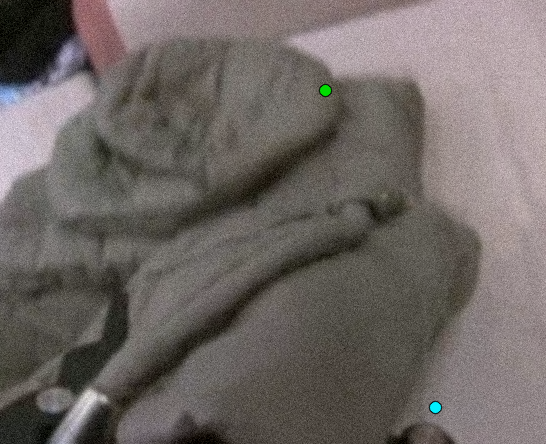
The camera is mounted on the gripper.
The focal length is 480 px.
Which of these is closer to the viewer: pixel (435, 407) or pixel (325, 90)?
Pixel (435, 407).
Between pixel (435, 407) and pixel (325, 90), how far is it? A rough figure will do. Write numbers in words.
Two hundred sixty-three millimetres.
